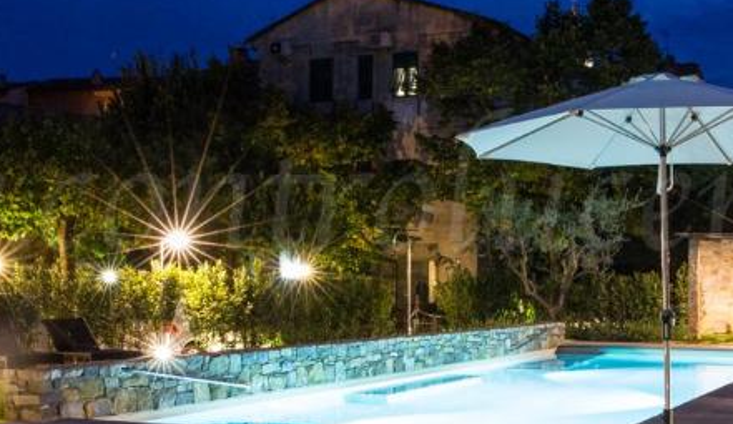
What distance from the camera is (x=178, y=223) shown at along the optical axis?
20366 millimetres

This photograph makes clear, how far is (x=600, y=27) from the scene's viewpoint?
22554 mm

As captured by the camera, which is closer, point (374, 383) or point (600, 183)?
point (374, 383)

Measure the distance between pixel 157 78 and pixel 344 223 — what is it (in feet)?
20.1

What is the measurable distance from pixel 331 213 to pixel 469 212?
3.39 metres

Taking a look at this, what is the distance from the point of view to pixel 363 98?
2940 cm

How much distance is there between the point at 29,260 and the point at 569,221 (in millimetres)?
9751

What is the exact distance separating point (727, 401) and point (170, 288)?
859 cm

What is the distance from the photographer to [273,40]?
101ft

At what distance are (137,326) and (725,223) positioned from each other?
1308 cm

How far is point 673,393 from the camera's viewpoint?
14.9 m

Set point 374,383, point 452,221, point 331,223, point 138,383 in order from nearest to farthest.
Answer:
point 138,383 → point 374,383 → point 331,223 → point 452,221

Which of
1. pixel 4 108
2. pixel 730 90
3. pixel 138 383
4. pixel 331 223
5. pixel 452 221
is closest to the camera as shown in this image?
pixel 730 90

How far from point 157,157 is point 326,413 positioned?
9143mm

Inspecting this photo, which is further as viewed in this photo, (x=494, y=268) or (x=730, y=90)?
(x=494, y=268)

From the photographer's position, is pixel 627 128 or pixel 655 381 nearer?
pixel 627 128

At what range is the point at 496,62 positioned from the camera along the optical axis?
23.5 meters

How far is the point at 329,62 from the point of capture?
98.2 ft

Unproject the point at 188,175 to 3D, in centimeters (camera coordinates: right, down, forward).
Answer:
(-306, -63, 2165)

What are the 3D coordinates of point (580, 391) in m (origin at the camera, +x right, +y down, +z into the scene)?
(2.82, 2.37, 15.68)

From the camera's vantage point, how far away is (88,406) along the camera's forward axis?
1191 cm

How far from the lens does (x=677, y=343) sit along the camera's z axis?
64.2ft

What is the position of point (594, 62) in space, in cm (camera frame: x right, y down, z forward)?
(435, -287, 2282)
